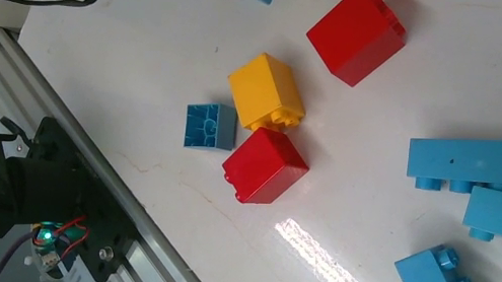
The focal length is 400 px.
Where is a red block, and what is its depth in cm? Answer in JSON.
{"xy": [361, 33], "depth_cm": 21.3}
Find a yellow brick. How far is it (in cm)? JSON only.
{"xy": [264, 87], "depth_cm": 24.7}
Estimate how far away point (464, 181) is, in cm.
18.1
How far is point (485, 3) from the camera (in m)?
0.207
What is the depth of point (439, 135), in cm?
21.7
